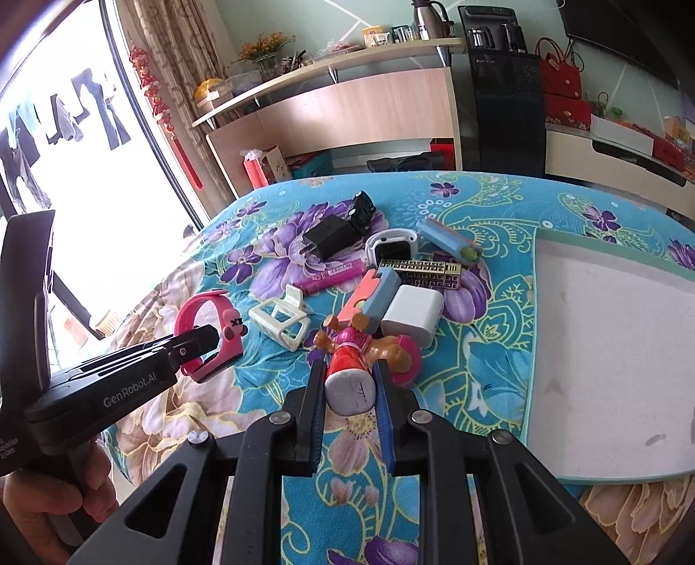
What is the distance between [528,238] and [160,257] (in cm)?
207.0

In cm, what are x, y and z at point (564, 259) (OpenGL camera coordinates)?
(23.4, 4.2, -21.3)

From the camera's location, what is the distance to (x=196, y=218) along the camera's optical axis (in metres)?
1.474

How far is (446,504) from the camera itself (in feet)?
0.140

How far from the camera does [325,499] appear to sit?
0.458ft

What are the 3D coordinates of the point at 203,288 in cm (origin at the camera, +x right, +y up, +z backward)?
(-20.7, 1.5, -34.6)

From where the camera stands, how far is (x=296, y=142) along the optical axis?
1483mm

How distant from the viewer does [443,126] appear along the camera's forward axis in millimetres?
1106

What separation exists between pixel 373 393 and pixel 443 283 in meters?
0.170

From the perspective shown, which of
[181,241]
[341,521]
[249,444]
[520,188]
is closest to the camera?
[249,444]

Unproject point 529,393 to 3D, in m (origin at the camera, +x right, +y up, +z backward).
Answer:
(0.112, -0.058, -0.127)

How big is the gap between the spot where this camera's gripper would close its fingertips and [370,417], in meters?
0.069

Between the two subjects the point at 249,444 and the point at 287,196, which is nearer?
the point at 249,444

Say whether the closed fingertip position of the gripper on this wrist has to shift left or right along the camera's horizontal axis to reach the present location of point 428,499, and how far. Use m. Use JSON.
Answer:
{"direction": "right", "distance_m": 0.018}

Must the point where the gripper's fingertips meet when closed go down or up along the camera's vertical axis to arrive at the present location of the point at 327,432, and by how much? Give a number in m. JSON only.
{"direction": "down", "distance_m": 0.059}

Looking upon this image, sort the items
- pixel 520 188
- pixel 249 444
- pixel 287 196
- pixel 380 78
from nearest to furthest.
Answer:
pixel 249 444 → pixel 520 188 → pixel 287 196 → pixel 380 78

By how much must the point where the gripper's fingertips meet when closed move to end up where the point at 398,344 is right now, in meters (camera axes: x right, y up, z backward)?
(0.033, 0.006, -0.042)

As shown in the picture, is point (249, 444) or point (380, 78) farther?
point (380, 78)

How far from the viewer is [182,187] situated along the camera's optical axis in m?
1.302

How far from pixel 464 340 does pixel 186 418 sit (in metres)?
0.267

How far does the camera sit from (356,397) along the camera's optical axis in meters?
0.100

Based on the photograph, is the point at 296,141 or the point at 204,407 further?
the point at 296,141

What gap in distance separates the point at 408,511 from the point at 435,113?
4.900ft

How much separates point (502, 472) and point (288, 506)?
0.512 feet

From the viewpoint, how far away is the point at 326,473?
0.153 metres

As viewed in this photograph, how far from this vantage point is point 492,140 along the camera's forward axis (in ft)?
3.020

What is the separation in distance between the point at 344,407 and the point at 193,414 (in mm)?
196
